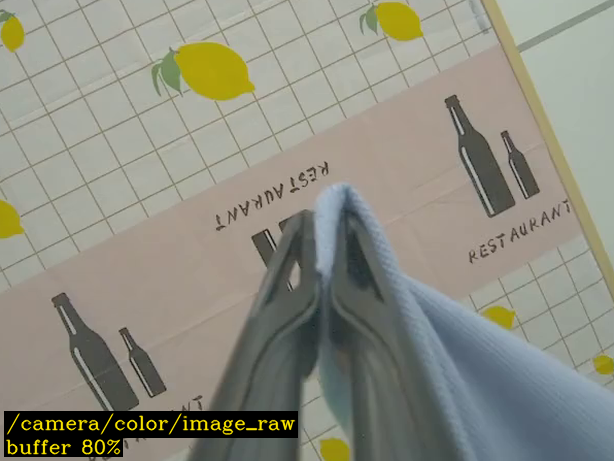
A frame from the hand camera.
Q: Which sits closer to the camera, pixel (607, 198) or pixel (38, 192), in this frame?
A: pixel (38, 192)
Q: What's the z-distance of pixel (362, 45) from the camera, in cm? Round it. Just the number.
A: 68
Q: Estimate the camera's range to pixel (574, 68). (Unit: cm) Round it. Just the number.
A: 88
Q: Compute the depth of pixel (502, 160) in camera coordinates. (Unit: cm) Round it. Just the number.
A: 71
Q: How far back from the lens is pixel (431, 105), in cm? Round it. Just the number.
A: 70
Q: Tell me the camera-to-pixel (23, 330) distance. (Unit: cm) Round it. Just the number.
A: 66
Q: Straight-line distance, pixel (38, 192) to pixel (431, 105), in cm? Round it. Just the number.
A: 54
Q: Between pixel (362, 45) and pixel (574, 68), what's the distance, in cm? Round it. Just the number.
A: 45
